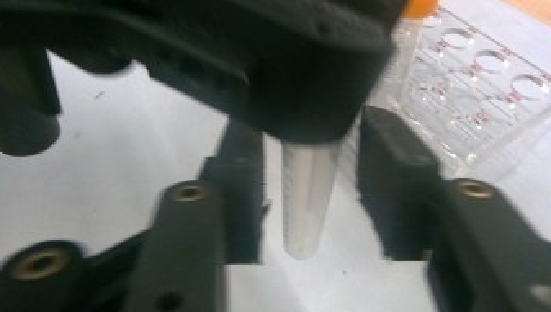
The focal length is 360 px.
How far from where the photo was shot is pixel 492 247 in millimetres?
58

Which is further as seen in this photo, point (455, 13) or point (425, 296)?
point (455, 13)

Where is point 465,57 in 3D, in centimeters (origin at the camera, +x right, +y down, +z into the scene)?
(10.5, -5.4, 19.0)

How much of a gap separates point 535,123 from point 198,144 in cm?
20.2

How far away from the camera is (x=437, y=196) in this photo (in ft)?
0.247

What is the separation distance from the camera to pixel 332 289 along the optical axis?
7.73 inches

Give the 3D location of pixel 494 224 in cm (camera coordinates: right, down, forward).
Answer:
(3.9, 1.2, 6.3)

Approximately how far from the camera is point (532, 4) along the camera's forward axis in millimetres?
355

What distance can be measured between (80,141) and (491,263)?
0.912 feet

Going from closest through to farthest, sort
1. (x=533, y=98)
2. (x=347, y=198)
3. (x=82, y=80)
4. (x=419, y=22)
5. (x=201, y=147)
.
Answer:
(x=419, y=22), (x=533, y=98), (x=347, y=198), (x=201, y=147), (x=82, y=80)

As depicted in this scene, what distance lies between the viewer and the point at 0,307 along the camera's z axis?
0.054 m

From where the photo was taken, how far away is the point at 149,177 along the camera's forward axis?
0.805 feet

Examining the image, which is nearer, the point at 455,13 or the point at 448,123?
the point at 448,123

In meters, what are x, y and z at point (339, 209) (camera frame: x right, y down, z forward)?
(0.040, 0.033, 0.222)

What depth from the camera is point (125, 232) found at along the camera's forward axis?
0.733ft

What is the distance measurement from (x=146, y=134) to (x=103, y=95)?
61 millimetres

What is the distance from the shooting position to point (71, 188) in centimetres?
24.4

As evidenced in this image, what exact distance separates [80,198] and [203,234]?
210 mm

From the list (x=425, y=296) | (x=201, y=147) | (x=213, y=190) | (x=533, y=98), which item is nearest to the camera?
(x=213, y=190)

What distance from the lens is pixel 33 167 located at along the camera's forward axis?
25.6 centimetres
